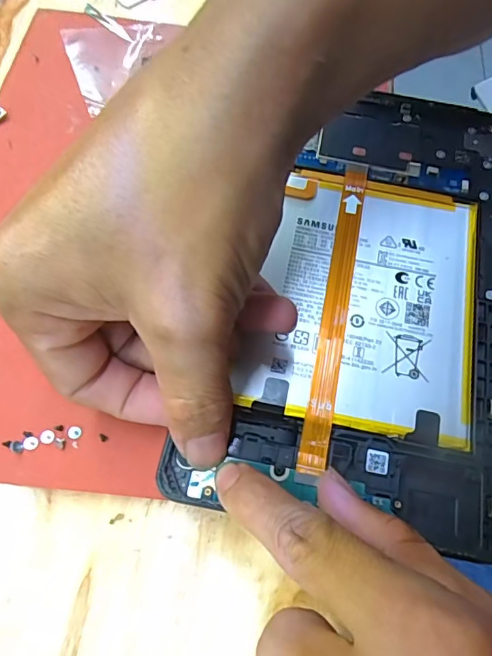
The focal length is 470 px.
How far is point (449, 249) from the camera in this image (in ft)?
0.673

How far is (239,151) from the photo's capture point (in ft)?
0.382

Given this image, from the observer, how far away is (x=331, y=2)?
11.7 cm

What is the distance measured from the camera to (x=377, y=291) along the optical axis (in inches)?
7.77

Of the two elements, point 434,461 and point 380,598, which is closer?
point 380,598

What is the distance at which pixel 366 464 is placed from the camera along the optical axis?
0.559 ft

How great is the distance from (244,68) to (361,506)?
12.6 cm

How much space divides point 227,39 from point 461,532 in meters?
0.167

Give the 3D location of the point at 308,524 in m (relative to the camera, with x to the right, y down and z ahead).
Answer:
(0.017, 0.055, 0.129)

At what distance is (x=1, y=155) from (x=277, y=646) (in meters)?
0.232

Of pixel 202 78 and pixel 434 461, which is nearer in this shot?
pixel 202 78

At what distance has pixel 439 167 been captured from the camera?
0.223 m

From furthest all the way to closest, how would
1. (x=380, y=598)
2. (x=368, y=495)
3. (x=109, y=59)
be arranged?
(x=109, y=59), (x=368, y=495), (x=380, y=598)

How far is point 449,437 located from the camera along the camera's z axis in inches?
6.77

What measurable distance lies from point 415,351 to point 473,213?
0.251 feet

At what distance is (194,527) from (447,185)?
0.615ft

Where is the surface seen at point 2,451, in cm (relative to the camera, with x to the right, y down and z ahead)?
(-8.7, 4.4, 17.5)

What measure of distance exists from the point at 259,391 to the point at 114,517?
0.225ft

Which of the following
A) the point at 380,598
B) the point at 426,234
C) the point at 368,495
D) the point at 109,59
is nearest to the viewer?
the point at 380,598

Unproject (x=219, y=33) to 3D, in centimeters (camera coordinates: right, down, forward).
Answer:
(-0.6, -7.1, 11.7)

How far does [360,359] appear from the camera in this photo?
0.185 metres

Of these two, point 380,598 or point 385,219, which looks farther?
point 385,219

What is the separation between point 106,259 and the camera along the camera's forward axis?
0.413ft
